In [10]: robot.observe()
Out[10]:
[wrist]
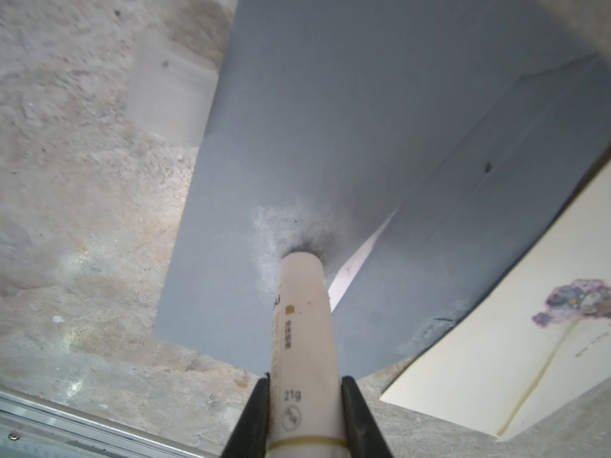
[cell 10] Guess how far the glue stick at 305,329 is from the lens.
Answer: 0.091 m.
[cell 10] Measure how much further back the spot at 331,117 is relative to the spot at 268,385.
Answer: 0.022 m.
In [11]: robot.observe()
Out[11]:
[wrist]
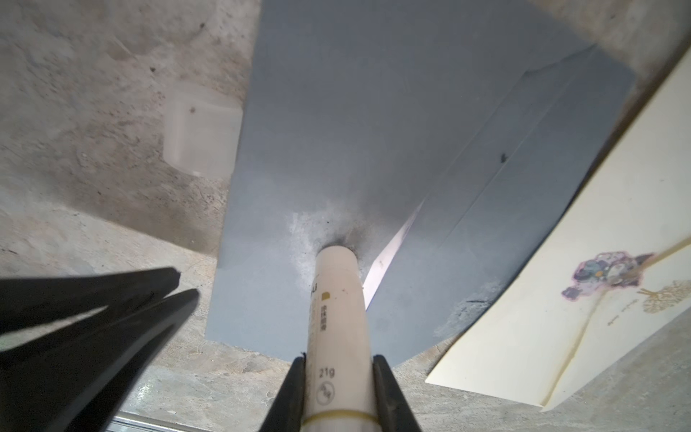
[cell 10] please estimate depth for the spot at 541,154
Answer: 0.104 m.
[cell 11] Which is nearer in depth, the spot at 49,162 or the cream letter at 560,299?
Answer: The spot at 49,162.
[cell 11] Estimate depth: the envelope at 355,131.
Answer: 0.103 m.
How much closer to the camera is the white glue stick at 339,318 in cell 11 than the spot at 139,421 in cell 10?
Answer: 0.144 m.
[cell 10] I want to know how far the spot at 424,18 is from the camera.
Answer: 0.089 m.
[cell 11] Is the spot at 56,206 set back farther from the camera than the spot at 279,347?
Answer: No.
